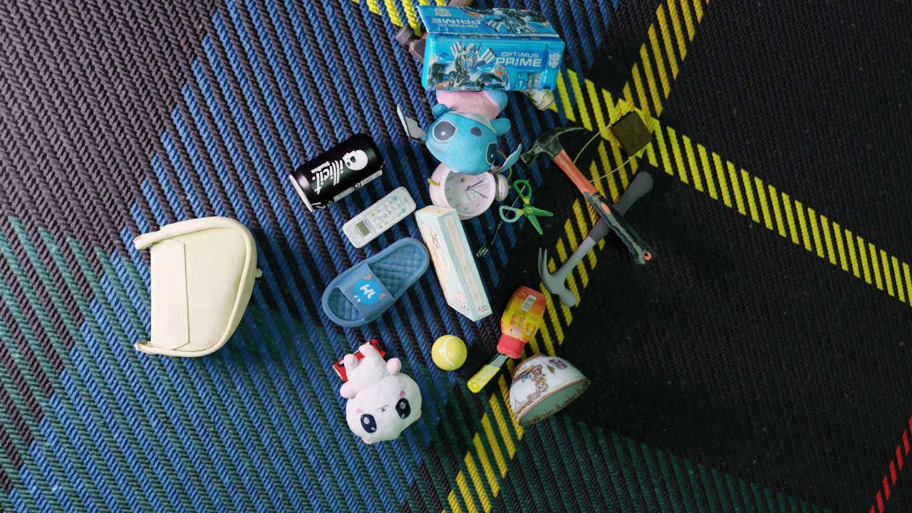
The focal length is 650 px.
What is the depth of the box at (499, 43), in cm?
113.2
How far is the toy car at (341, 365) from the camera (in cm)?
118.2
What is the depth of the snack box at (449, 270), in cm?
114.9
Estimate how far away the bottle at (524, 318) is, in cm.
124.8
